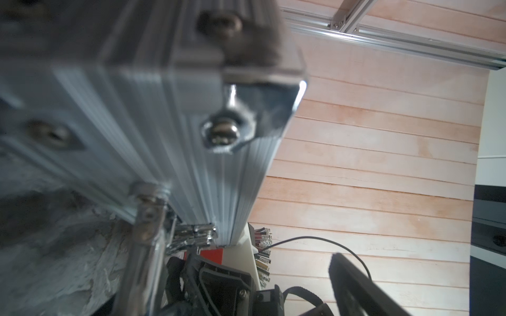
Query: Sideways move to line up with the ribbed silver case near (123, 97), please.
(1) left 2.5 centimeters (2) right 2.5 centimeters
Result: 1
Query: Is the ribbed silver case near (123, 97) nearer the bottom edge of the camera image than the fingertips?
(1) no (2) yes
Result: 1
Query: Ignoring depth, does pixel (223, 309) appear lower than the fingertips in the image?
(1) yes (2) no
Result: 1
